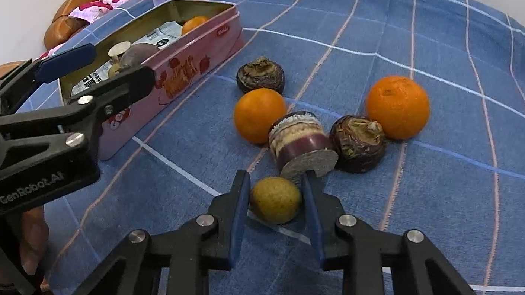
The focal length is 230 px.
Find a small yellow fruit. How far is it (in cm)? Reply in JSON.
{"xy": [275, 199], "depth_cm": 10.5}
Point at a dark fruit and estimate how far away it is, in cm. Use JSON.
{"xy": [358, 139], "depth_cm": 12.4}
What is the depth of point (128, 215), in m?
0.119
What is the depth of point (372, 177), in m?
0.127
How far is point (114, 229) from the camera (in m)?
0.112
